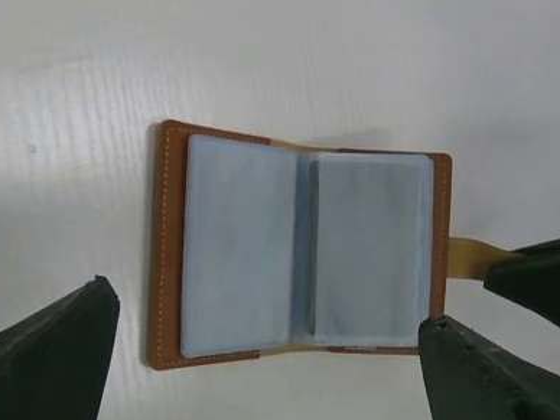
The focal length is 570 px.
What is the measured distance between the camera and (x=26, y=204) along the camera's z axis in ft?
0.671

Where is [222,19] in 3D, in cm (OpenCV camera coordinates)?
(-2.5, -8.5, 26.1)

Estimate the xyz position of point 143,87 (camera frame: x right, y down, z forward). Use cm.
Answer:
(-5.5, -4.9, 23.5)

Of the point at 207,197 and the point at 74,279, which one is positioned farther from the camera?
the point at 207,197

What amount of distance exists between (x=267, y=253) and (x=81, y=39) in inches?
4.56

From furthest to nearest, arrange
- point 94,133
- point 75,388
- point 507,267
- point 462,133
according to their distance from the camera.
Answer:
point 462,133 > point 507,267 > point 94,133 > point 75,388

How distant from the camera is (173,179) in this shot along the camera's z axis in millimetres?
235

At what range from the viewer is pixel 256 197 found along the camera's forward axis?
0.839ft

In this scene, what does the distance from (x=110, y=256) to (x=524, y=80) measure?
1.154ft

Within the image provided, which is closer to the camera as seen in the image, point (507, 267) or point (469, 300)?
point (507, 267)

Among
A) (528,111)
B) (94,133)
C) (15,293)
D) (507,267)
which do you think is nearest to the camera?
(15,293)

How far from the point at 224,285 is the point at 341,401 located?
11.2 centimetres

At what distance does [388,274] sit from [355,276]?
1.6 cm

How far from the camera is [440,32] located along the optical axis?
0.367m

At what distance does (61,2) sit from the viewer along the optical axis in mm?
215

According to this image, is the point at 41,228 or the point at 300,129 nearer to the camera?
the point at 41,228

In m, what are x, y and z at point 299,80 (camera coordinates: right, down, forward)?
(0.010, -0.064, 0.289)

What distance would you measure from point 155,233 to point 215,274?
31mm

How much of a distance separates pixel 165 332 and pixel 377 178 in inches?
4.94

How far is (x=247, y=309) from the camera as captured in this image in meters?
0.251

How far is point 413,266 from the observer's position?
273 millimetres

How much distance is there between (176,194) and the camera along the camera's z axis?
0.235m

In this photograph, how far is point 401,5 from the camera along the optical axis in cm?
34.2
